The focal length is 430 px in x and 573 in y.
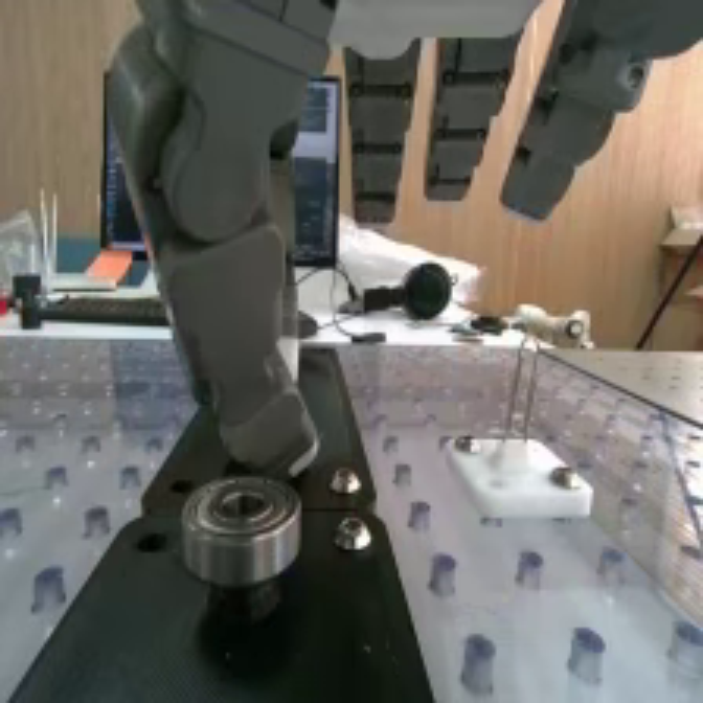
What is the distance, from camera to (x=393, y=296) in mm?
1007

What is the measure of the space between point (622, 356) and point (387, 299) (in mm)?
646

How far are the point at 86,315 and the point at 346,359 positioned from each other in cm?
68.0

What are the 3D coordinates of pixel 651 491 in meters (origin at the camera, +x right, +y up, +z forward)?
(0.108, -0.039, 0.157)

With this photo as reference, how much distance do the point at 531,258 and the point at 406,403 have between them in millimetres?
2775

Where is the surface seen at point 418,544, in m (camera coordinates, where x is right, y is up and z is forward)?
(0.018, -0.042, 0.124)

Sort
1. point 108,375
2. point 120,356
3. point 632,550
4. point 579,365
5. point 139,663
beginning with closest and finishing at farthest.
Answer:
point 139,663, point 632,550, point 108,375, point 120,356, point 579,365

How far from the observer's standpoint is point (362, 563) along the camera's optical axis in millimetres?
101

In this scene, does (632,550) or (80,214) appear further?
(80,214)

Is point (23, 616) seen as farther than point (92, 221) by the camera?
No

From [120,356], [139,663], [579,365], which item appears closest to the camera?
[139,663]

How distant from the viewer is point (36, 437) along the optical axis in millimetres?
175

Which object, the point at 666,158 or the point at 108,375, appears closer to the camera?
the point at 108,375

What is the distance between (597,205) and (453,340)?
2.506 meters

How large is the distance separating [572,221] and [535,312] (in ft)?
2.009

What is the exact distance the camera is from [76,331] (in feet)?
2.358

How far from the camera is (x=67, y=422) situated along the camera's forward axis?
0.629 feet

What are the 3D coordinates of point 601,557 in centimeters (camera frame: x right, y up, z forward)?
(7.0, -4.4, 12.1)

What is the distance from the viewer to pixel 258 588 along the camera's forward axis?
0.085m

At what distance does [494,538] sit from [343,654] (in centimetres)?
6.5

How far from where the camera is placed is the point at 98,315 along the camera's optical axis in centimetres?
78.5

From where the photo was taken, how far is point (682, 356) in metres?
0.394

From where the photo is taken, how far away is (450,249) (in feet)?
8.710
